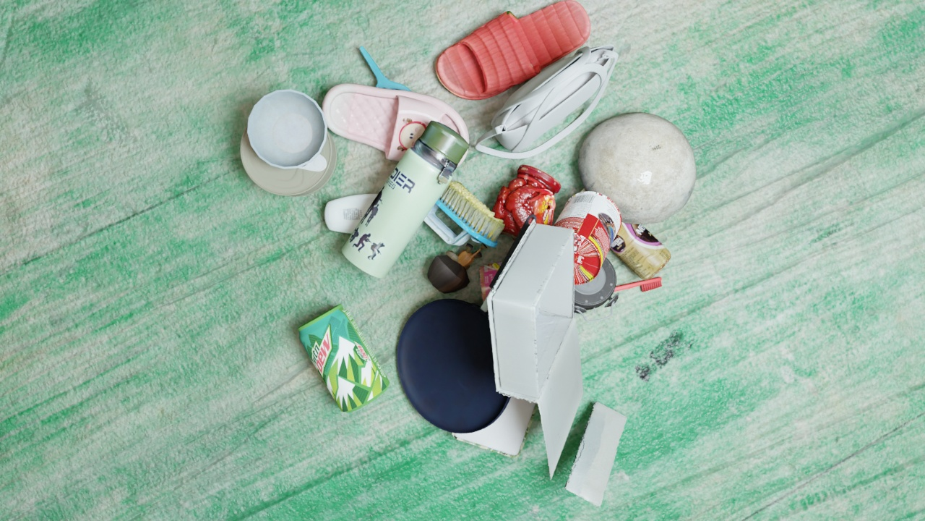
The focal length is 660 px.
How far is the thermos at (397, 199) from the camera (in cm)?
93.9
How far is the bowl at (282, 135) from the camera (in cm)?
91.0
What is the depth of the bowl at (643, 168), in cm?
96.6
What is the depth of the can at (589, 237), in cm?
93.6
